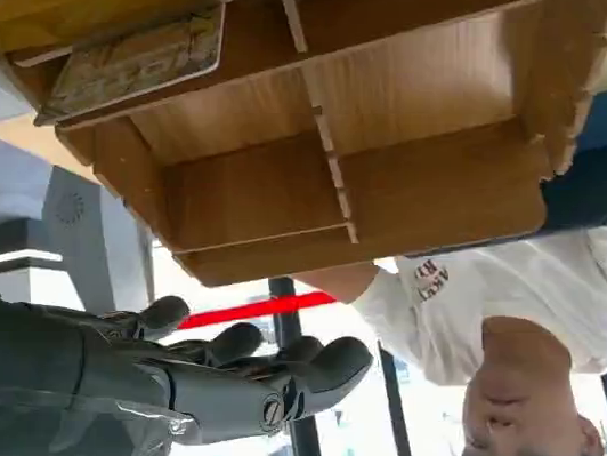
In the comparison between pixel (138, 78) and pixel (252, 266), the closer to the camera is pixel (138, 78).
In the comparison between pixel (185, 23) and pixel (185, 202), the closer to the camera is pixel (185, 23).
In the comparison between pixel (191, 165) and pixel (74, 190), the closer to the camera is pixel (191, 165).
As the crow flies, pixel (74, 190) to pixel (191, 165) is 114 centimeters.
